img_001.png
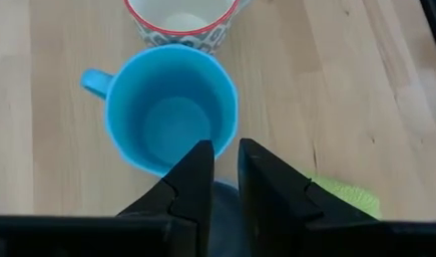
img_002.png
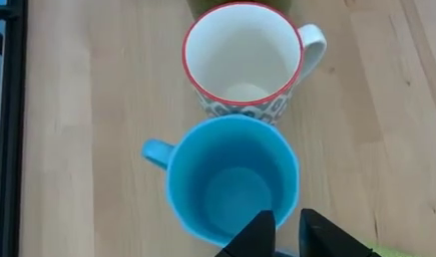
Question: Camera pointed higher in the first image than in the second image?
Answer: no

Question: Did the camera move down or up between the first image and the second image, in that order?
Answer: up

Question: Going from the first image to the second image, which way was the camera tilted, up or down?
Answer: up

